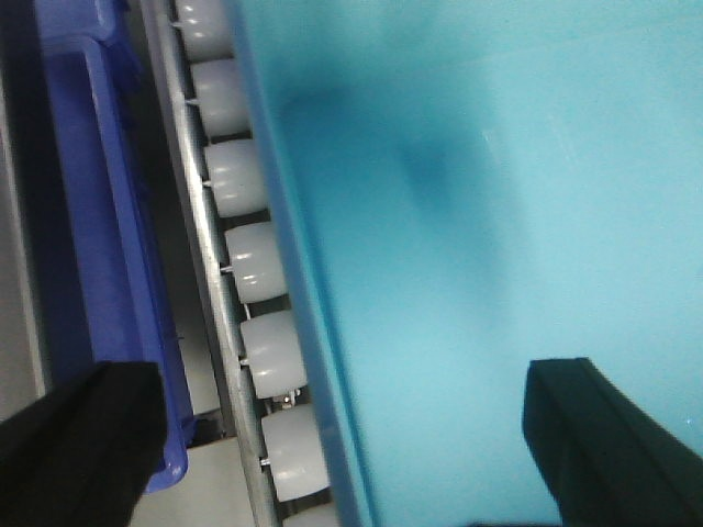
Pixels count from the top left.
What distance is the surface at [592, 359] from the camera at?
The camera depth at the surface at [592, 359] is 223 mm.

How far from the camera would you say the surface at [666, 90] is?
The estimated depth of the surface at [666, 90] from the camera is 244 mm.

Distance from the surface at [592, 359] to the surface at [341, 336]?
A string stretched from the surface at [341, 336] to the surface at [592, 359] would measure 103 mm.

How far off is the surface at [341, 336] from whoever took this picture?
The surface at [341, 336] sits 223 mm from the camera.

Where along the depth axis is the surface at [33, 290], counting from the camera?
The surface at [33, 290] is at a depth of 216 mm.

